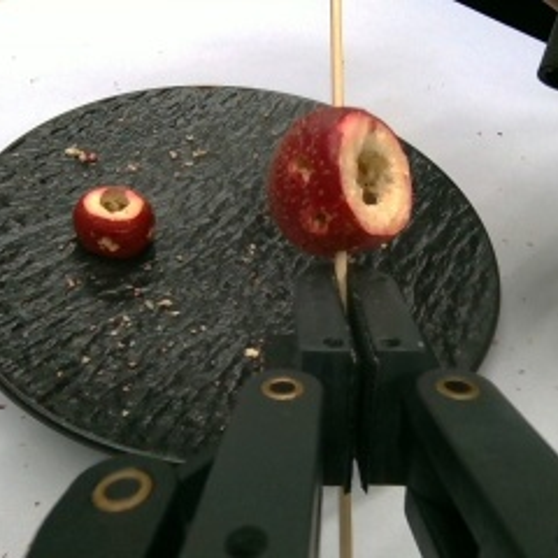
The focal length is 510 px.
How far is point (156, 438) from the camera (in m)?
0.14
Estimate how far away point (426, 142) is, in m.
0.31
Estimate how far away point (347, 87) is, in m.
0.34
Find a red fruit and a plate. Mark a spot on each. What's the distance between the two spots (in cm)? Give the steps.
Red fruit: at (112, 215), depth ≈ 18.5 cm
Plate: at (115, 342), depth ≈ 16.5 cm
Difference across the image ≈ 4.5 cm
Depth difference = 18.5 - 16.5 = 2.0 cm
Distance = √(difference across the image² + depth difference²) = √(4.5² + 2.0²) = 4.9 cm
